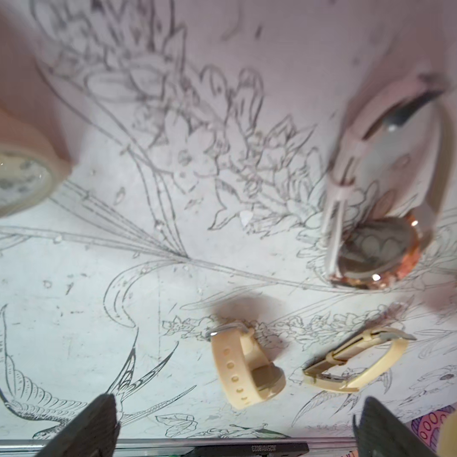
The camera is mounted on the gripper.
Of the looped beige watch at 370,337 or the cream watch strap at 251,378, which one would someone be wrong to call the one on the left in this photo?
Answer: the looped beige watch
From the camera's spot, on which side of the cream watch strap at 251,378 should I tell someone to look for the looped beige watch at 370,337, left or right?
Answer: right
